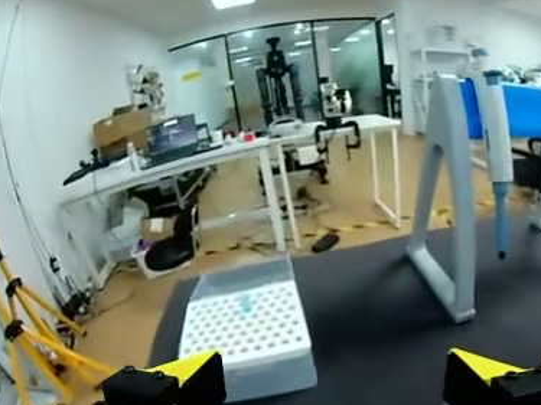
### Tell me which of the surface at (146,286) and the surface at (240,276) sits nearer to the lens.
The surface at (240,276)

### Can you tell if the surface at (267,166) is more than 3 m away from the camera? True or false?
False

### the depth at the surface at (267,22), in metres?
5.04 m

### At what distance from the camera does the surface at (107,43) appear, in metres?
3.01 m

### camera-to-surface at (240,111) minus camera-to-surface at (261,239), in metres?
3.40 m

### What is the Euclidean distance between the surface at (267,166) and the surface at (146,286), in metres?
1.19 m

